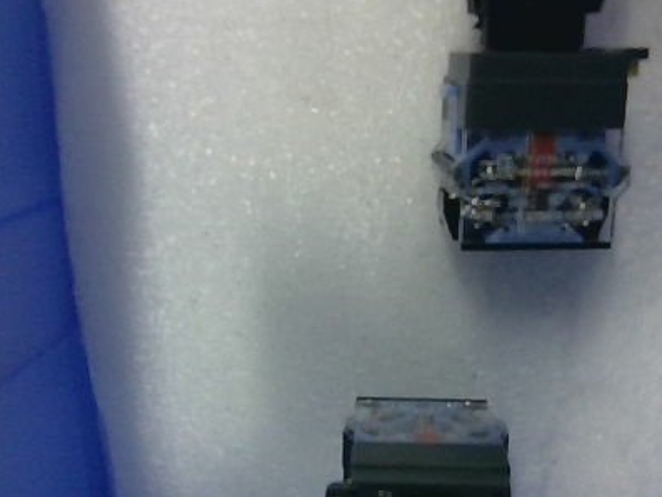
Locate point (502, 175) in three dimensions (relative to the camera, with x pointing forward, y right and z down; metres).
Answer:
(0.156, 0.035, -0.015)

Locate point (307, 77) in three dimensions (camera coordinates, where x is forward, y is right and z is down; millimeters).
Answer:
(183, -5, -39)

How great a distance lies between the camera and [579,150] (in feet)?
0.51

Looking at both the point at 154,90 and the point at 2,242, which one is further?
the point at 154,90

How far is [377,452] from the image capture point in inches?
6.23

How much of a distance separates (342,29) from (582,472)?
12.8cm

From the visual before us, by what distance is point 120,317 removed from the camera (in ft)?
0.64

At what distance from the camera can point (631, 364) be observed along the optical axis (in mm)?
193

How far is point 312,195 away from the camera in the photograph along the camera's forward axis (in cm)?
18.7

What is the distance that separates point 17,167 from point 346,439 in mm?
92

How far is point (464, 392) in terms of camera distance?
0.20 m

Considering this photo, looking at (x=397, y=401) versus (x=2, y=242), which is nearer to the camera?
(x=2, y=242)

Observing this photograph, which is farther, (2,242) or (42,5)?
(42,5)

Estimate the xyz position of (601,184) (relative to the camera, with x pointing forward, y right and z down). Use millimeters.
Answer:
(157, 55, -13)

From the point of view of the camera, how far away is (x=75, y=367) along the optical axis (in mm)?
196

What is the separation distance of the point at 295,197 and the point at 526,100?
0.199 ft

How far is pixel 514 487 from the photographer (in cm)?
20.1

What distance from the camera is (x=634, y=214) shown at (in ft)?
0.61

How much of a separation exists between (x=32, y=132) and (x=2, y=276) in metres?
0.04

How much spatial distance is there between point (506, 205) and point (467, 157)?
0.01 metres

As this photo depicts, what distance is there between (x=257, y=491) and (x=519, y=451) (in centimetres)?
7.0
